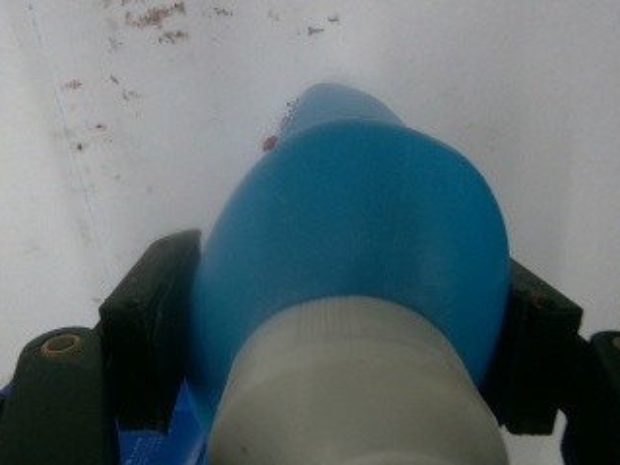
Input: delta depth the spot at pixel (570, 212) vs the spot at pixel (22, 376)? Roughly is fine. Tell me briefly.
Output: Around 188 millimeters deeper.
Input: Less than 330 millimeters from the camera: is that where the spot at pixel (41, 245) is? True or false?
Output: true
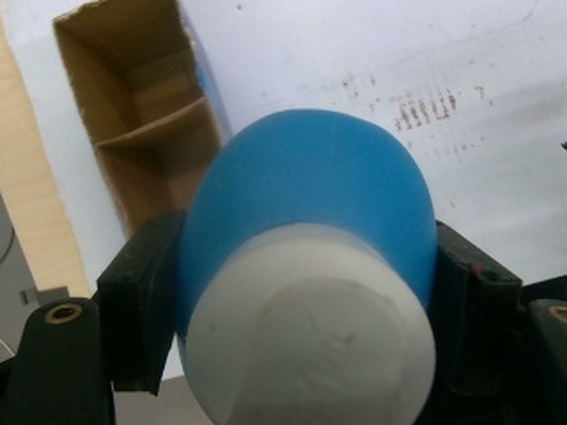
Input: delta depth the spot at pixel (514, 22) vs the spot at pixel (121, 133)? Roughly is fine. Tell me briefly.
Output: Around 95 millimeters deeper.
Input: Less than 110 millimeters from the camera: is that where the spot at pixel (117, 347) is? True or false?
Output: true
